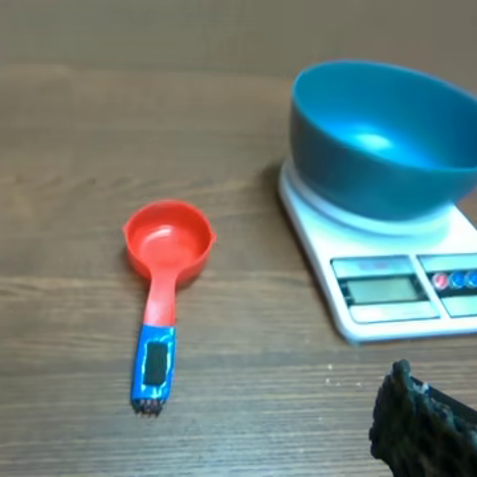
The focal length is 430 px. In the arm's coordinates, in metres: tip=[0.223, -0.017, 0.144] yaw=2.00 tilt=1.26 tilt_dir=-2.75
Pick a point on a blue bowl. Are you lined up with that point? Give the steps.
Blue bowl: pixel (399, 141)
Going straight down, the gripper lands: below the picture
Offset right in the picture ~ 0.220 m
Offset up in the picture ~ 0.313 m
Picture right, in the arm's axes = (cos(yaw), sin(yaw)) = (cos(2.00), sin(2.00)) = (-0.416, 0.909)
Picture up, in the arm's axes = (-sin(yaw), cos(yaw)) = (-0.909, -0.416)
Move = offset right * picture right + offset up * picture up = 0.220 * (-0.416, 0.909) + 0.313 * (-0.909, -0.416) = (-0.376, 0.070) m
New position = tip + move = (0.223, -0.017) + (-0.376, 0.070) = (-0.153, 0.053) m
Length of the move = sqrt((-0.376)**2 + 0.070**2) = 0.382 m
Lined up (within 0.02 m)? 0.382 >= 0.02, so no
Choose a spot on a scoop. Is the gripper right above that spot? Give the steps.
Scoop: pixel (170, 237)
Going straight down, the gripper lands: below the picture
Offset right in the picture ~ 0.009 m
Offset up in the picture ~ 0.199 m
Picture right, in the arm's axes = (cos(yaw), sin(yaw)) = (cos(2.00), sin(2.00)) = (-0.416, 0.909)
Picture up, in the arm's axes = (-sin(yaw), cos(yaw)) = (-0.909, -0.416)
Move = offset right * picture right + offset up * picture up = 0.009 * (-0.416, 0.909) + 0.199 * (-0.909, -0.416) = (-0.185, -0.075) m
New position = tip + move = (0.223, -0.017) + (-0.185, -0.075) = (0.038, -0.092) m
Length of the move = sqrt((-0.185)**2 + (-0.075)**2) = 0.200 m
Lined up (within 0.02 m)? 0.200 >= 0.02, so no
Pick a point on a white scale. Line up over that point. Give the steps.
White scale: pixel (418, 282)
Going straight down, the gripper lands: below the picture
Offset right in the picture ~ 0.194 m
Offset up in the picture ~ 0.163 m
Picture right, in the arm's axes = (cos(yaw), sin(yaw)) = (cos(2.00), sin(2.00)) = (-0.416, 0.909)
Picture up, in the arm's axes = (-sin(yaw), cos(yaw)) = (-0.909, -0.416)
Move = offset right * picture right + offset up * picture up = 0.194 * (-0.416, 0.909) + 0.163 * (-0.909, -0.416) = (-0.229, 0.109) m
New position = tip + move = (0.223, -0.017) + (-0.229, 0.109) = (-0.006, 0.092) m
Length of the move = sqrt((-0.229)**2 + 0.109**2) = 0.254 m
Lined up already (within 0.02 m)? 0.254 >= 0.02, so no
